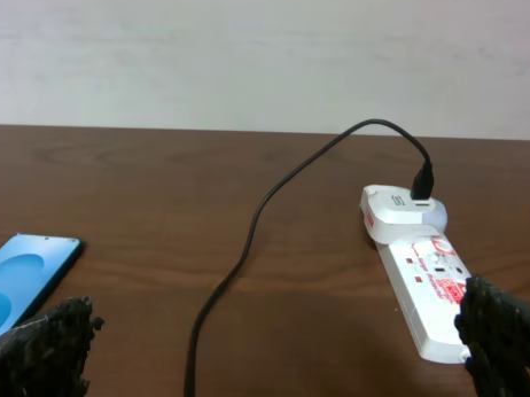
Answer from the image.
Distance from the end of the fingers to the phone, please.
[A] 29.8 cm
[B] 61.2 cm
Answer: A
